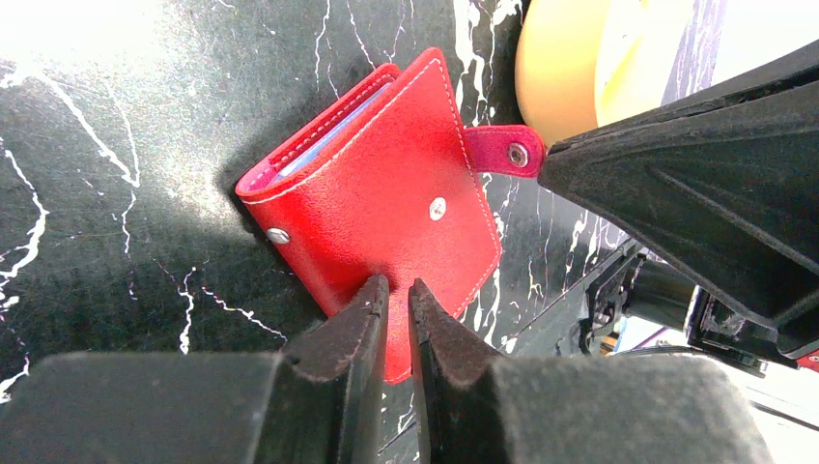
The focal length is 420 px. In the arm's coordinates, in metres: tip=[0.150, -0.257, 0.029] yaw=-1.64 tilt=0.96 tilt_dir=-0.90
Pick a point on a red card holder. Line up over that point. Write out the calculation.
Red card holder: pixel (380, 212)
Spot straight below the gripper: (391, 284)
Error right in the image ~ -0.008 m
Error up in the image ~ 0.028 m
Image right, in the arm's axes = (cos(yaw), sin(yaw)) = (cos(-1.64), sin(-1.64)) = (-0.069, -0.998)
Image up, in the arm's axes = (-sin(yaw), cos(yaw)) = (0.998, -0.069)
Move = error right * image right + error up * image up = -0.008 * (-0.069, -0.998) + 0.028 * (0.998, -0.069) = (0.028, 0.006) m
Target = tip + move = (0.150, -0.257) + (0.028, 0.006) = (0.178, -0.251) m
Length of the move = sqrt(0.028**2 + 0.006**2) = 0.029 m
Already lined up (within 0.02 m)? 0.029 >= 0.02, so no
